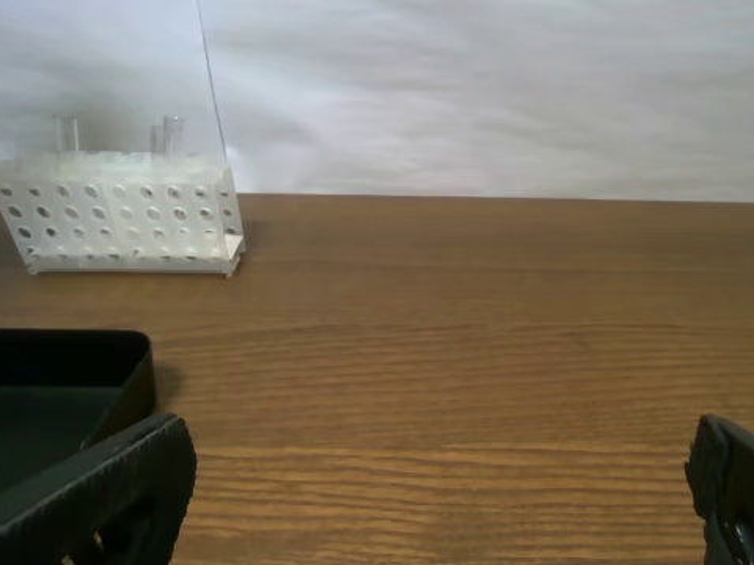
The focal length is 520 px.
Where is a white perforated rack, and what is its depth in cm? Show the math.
Location: (104, 211)
Edges: (117, 270), (119, 152)
Span in pixels = √((119 - 117)² + (270 - 152)²) = 118 px
Actual span ≈ 10.3 cm
Depth = focal length · actual span / span in pixels = 520 · 10.3 / 118 = 45.4 cm
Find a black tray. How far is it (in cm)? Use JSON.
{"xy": [44, 390], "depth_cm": 33.3}
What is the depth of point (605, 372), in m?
0.37
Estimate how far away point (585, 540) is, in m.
0.27
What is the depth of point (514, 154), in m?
0.61
